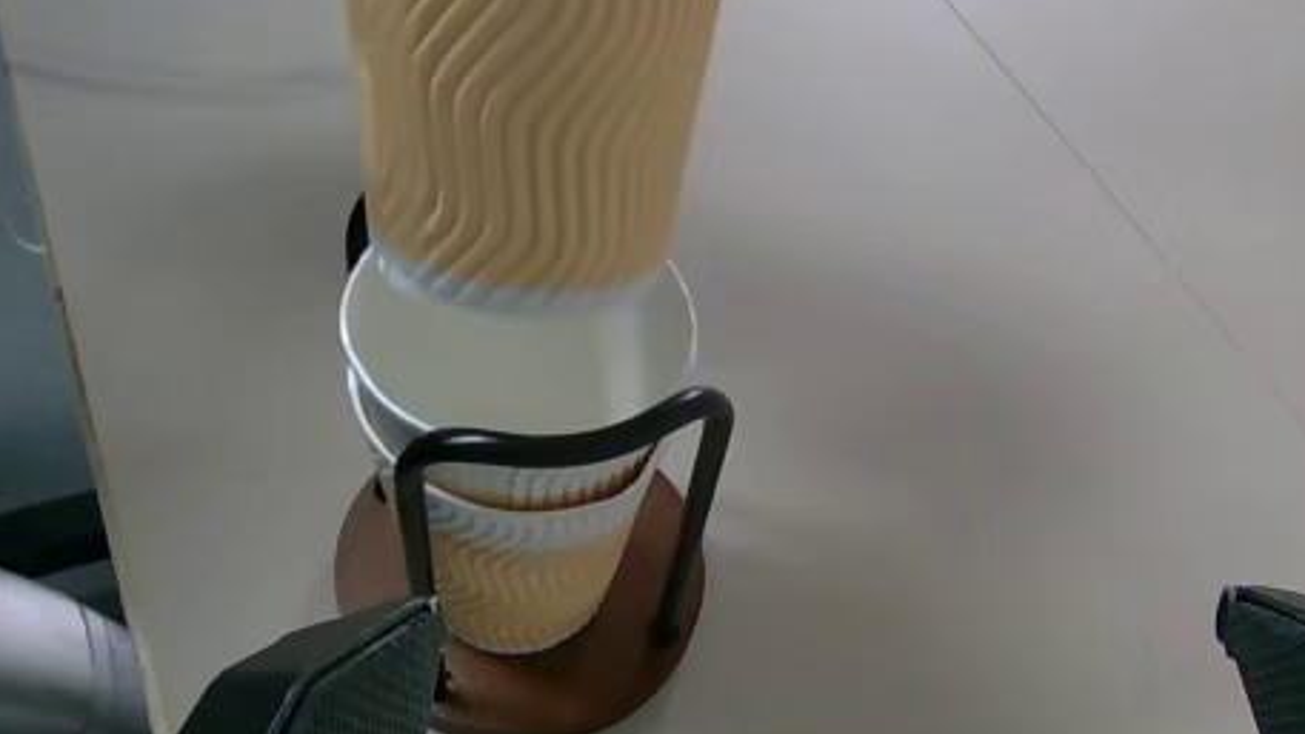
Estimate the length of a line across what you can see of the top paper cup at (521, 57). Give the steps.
Actual span: about 5.4 cm
Opposite edges: (355, 57), (706, 57)
Span in the image = 706 - 355 = 351 px
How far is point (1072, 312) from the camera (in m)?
0.428
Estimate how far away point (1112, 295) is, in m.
0.437
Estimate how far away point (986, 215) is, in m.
0.448
